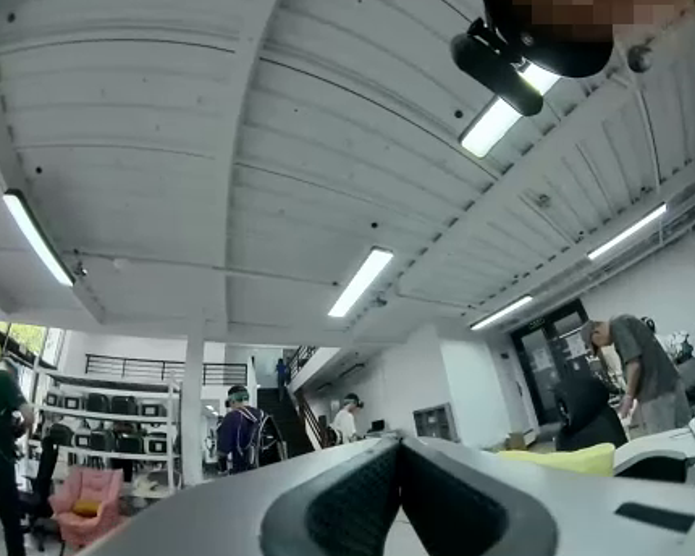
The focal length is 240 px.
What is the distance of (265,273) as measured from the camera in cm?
261.0

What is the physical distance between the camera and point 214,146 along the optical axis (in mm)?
1526

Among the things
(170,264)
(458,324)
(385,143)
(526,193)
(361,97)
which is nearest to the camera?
(361,97)

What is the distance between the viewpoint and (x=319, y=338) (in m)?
4.024

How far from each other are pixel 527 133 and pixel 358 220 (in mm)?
1572

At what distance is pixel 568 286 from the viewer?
11.490ft

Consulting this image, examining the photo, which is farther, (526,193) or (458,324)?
(458,324)

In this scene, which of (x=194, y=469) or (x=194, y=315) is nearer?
(x=194, y=469)

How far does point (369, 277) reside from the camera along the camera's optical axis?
7.332 feet

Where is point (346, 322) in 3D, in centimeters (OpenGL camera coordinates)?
(-2.5, -72.9, -399.8)

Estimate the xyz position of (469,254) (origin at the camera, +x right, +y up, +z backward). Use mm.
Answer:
(1442, 319, -2703)

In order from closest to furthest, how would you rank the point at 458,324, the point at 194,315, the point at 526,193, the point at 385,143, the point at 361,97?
1. the point at 361,97
2. the point at 385,143
3. the point at 526,193
4. the point at 194,315
5. the point at 458,324

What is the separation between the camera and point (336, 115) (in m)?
1.459

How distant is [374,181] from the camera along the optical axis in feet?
6.199

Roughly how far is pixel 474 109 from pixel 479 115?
0.370 meters

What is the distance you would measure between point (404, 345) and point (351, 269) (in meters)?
2.446

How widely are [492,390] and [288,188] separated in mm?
4482

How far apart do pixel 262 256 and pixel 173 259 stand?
0.929 m

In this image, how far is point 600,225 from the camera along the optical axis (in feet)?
7.157

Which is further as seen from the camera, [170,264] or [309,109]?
[170,264]

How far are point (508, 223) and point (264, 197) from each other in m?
2.378

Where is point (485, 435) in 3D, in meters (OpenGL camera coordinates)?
(2.216, -2.575, -3.042)

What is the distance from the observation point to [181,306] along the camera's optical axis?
303.5 centimetres
